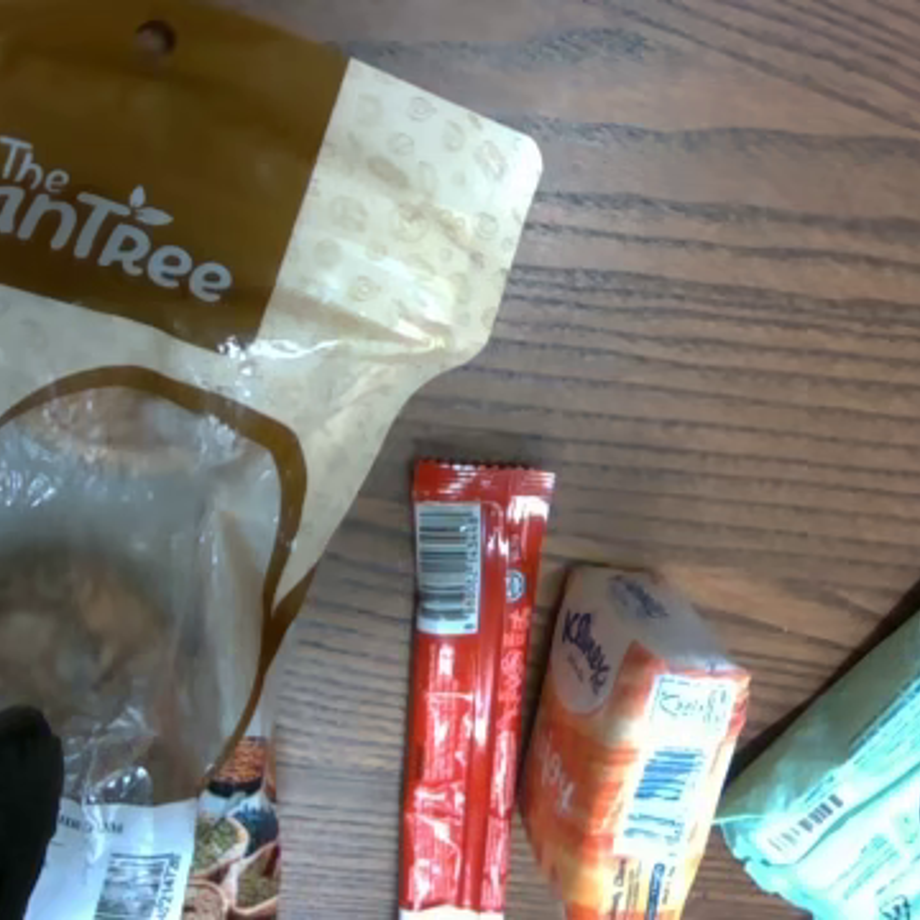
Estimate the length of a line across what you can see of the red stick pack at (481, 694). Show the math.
Actual size: about 2.8 cm
Edges: (411, 689), (521, 698)
Apparent size = sqrt((521 - 411)^2 + (698 - 689)^2) = 110 px
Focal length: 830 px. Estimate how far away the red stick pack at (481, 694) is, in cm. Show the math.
Depth = focal length * actual size / apparent size = 830 * 2.8 / 110 = 21.1 cm
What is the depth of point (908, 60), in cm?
20.1
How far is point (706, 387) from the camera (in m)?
0.211
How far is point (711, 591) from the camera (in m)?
0.228
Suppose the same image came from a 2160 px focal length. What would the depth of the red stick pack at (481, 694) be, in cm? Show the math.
Depth = focal length * actual size / apparent size = 2160 * 2.8 / 110 = 55.0 cm
